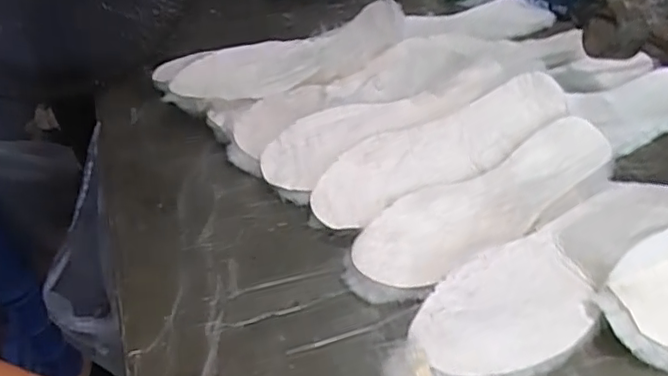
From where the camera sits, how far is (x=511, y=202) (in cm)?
51.0

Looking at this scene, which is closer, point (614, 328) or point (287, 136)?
point (614, 328)

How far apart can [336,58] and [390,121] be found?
0.131 m

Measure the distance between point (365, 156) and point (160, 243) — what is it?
19.4 cm

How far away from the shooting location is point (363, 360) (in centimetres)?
42.1

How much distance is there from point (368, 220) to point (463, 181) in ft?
0.339

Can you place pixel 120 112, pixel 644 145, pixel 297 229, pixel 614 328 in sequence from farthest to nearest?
1. pixel 120 112
2. pixel 644 145
3. pixel 297 229
4. pixel 614 328

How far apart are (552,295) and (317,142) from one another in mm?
241

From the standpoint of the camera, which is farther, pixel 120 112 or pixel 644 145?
pixel 120 112

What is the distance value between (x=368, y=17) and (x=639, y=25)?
0.955ft

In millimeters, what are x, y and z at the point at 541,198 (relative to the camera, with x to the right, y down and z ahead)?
(176, 9, 506)

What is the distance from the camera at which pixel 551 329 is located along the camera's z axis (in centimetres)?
41.8

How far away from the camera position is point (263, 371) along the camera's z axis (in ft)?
1.357

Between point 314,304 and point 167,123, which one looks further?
point 167,123

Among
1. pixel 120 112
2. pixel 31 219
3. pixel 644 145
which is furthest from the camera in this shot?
pixel 31 219

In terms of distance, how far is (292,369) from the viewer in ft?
1.366

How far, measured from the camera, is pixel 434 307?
0.433m

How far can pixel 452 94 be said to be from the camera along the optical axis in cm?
59.1

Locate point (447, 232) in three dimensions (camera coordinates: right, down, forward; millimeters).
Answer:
(93, 37, 491)

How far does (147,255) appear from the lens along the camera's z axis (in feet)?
1.637

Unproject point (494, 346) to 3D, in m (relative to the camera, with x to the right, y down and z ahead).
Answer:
(0.110, 0.109, 0.411)

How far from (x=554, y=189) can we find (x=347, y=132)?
0.190 metres

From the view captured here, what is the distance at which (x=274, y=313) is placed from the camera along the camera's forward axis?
45.2 centimetres
